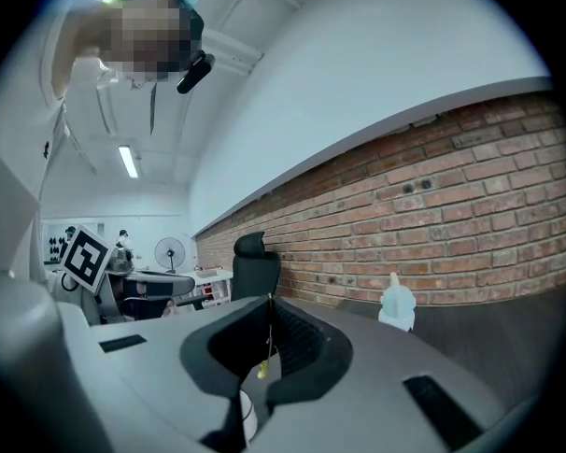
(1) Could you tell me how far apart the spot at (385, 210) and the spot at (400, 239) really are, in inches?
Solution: I'd say 4.9 in.
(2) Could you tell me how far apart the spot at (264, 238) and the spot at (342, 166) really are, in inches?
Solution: I'd say 28.6 in.
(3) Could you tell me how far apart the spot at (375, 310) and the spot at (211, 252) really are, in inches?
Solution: I'd say 94.8 in.
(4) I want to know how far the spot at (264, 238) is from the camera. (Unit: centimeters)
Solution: I'd estimate 107.0 cm.
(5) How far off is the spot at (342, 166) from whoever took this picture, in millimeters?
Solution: It's about 611 mm away.
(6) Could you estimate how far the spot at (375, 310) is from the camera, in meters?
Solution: Estimated at 0.449 m.
